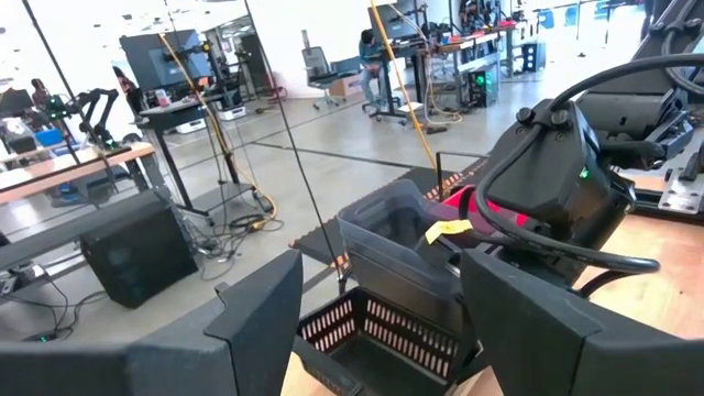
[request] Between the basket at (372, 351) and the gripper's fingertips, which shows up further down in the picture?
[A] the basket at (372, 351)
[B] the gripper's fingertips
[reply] A
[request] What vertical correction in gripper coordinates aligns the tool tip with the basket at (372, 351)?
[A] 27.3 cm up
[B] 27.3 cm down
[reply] B
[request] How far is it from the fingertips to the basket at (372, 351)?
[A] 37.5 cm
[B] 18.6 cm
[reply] A
